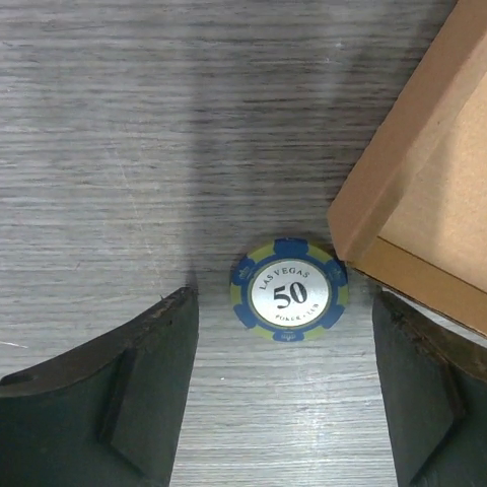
The estimated depth of the poker chip from the camera is 0.142 m.
In reality, the poker chip is 0.039 m wide.
